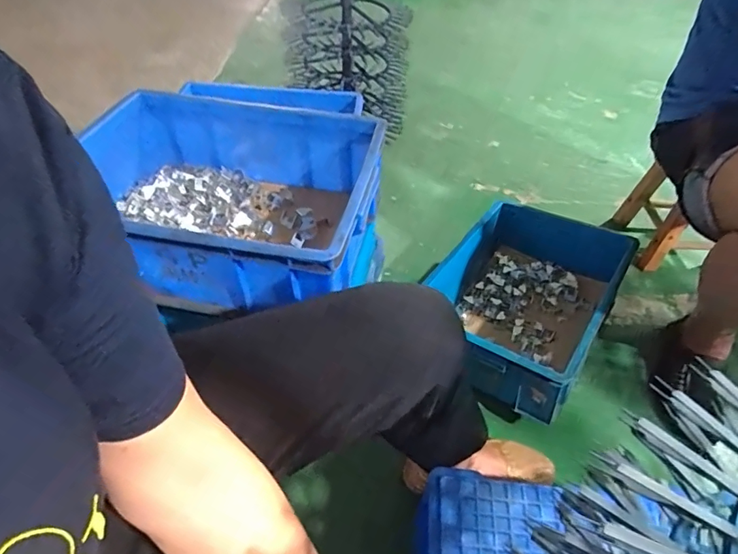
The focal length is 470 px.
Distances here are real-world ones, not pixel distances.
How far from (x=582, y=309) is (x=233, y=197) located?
0.716m

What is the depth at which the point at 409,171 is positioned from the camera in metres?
1.370

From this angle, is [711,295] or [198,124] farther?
[198,124]

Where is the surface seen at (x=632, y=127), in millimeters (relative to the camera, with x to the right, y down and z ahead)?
(804, -457, 1414)

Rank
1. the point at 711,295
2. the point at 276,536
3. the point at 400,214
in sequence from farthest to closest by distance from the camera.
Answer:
the point at 400,214 → the point at 711,295 → the point at 276,536

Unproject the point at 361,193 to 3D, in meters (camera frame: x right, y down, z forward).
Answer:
(-0.009, -0.107, 0.603)

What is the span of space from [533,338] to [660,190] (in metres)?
0.506

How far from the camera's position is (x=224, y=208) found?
2.510ft

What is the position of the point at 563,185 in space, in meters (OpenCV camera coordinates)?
(0.550, -0.259, 1.312)

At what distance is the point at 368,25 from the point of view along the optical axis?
3.844 ft

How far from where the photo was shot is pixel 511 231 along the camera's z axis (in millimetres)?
1041

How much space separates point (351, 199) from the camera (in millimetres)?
586

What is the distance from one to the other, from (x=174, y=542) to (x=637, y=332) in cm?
91.7

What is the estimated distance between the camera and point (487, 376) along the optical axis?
0.801 meters

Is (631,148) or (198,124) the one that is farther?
(631,148)

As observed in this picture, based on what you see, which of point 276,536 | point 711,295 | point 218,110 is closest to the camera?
point 276,536

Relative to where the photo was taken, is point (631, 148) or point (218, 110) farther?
point (631, 148)

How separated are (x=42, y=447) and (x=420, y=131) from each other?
1.470 m

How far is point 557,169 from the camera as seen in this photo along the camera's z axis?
4.472ft

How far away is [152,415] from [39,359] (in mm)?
90

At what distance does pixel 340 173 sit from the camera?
785 millimetres

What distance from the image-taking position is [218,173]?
785 mm

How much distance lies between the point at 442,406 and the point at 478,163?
1.118m
